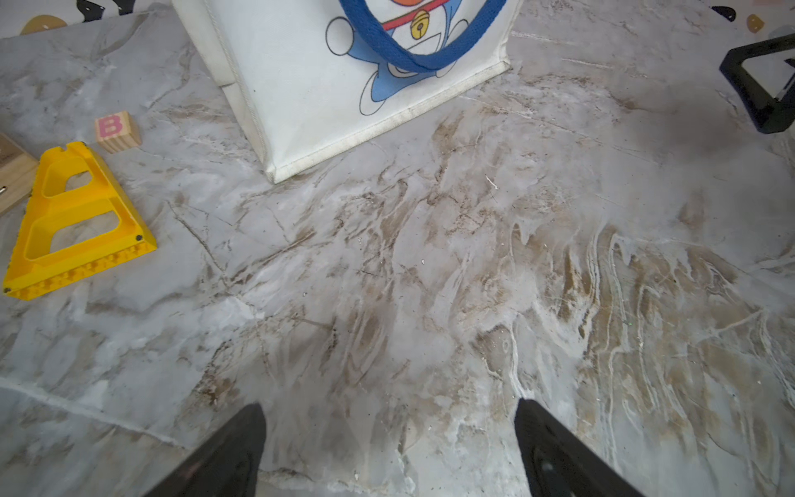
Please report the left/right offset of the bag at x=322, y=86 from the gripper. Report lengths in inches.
left 2.3 in
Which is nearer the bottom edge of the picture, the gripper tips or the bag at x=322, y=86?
the gripper tips
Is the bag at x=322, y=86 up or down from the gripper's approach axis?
up
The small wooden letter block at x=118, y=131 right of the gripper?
no
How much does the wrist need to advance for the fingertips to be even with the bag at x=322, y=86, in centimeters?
20.5 cm
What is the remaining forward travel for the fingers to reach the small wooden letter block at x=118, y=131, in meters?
0.225 m
